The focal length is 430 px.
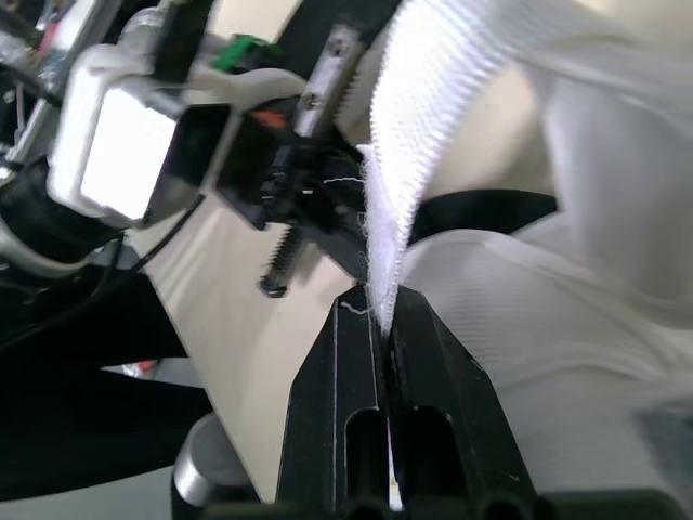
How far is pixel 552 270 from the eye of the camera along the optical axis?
12.1 cm

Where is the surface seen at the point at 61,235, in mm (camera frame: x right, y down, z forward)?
(-150, -14, 218)

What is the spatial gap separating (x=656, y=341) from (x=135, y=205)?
0.15 metres

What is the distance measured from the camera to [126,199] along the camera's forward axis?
0.12 meters

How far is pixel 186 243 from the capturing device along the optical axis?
1.106ft

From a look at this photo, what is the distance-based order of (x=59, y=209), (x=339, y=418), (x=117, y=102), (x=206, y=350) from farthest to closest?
1. (x=206, y=350)
2. (x=59, y=209)
3. (x=117, y=102)
4. (x=339, y=418)

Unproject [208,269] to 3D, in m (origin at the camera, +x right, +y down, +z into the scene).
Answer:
(-0.103, 0.005, 0.310)

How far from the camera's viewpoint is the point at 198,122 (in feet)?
0.42

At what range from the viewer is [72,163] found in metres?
0.12

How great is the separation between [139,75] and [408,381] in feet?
0.36

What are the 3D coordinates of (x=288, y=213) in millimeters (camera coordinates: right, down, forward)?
(-23, -19, 162)

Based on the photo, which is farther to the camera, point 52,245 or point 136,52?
point 52,245

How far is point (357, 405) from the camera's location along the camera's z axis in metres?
0.06

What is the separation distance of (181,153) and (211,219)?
0.20 meters

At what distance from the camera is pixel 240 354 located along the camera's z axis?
26.1cm

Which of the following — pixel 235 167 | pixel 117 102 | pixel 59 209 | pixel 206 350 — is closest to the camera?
pixel 117 102

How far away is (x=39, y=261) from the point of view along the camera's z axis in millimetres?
225

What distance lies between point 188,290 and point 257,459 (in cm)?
14.3

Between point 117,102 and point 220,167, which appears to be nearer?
point 117,102

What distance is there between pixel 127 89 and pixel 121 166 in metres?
0.02

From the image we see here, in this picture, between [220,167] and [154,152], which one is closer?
[154,152]

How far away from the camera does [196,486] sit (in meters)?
0.37

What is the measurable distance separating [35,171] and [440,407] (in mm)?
236
